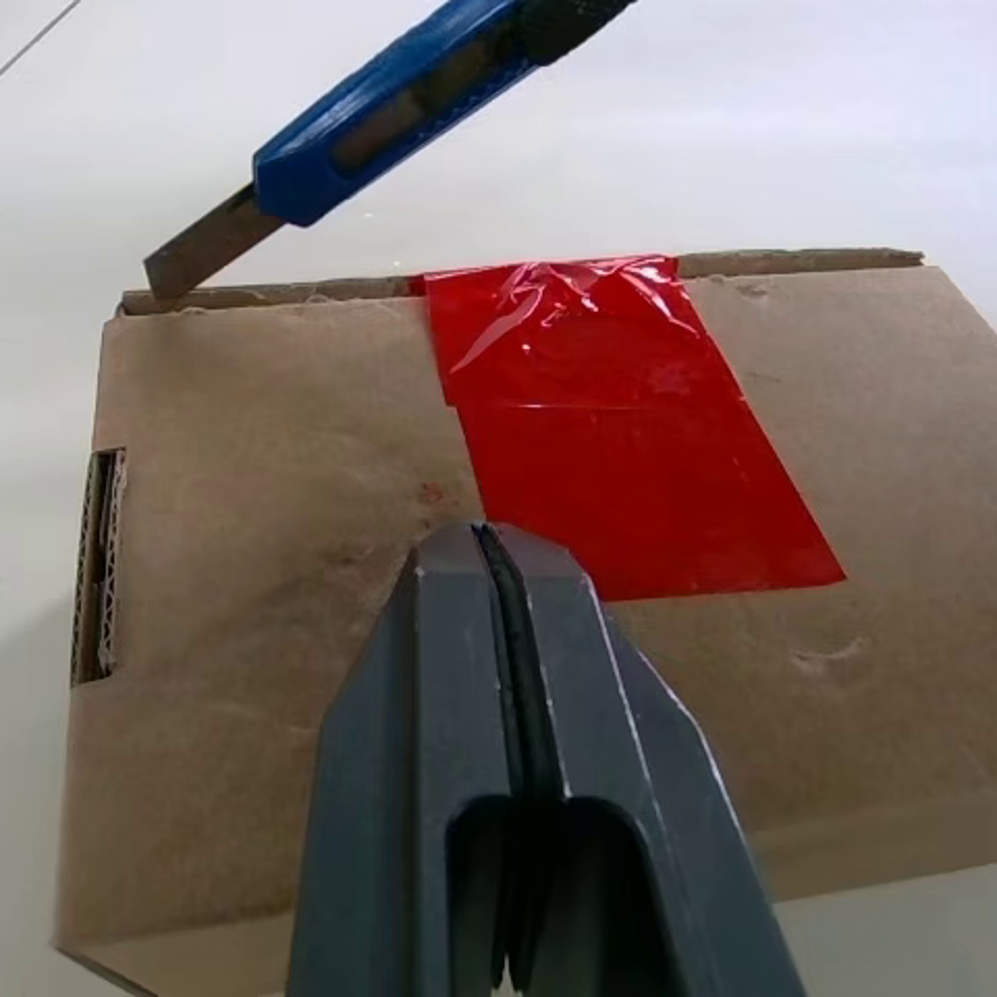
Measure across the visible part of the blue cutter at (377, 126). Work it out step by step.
Real size ~ 1.3 cm
Edge pixels: (347, 80), (401, 161)
Size in pixels = sqrt((401 - 347)**2 + (161 - 80)**2) = 97 px
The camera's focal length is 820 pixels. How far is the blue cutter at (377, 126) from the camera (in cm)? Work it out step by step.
Distance from the camera = focal length * real size / size in pixels = 820 * 1.3 / 97 = 11.0 cm
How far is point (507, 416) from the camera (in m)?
0.122
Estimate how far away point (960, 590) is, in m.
0.104
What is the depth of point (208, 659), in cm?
9.4
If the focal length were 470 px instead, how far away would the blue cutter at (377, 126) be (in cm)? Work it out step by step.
Distance from the camera = focal length * real size / size in pixels = 470 * 1.3 / 97 = 6.3 cm
